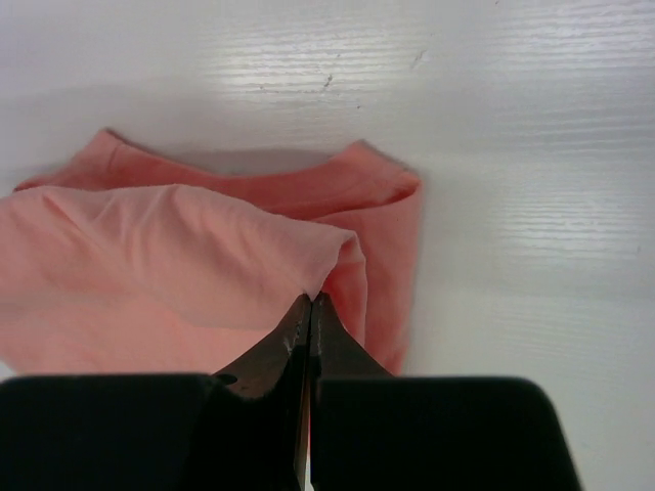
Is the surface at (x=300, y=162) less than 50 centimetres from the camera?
Yep

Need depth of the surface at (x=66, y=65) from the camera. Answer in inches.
9.2 inches

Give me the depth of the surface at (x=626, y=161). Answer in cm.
17.6 centimetres

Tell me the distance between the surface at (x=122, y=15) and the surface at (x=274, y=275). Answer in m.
0.169 metres

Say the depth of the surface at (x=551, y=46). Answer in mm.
165 millimetres

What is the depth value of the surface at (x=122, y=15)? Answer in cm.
21.0 centimetres

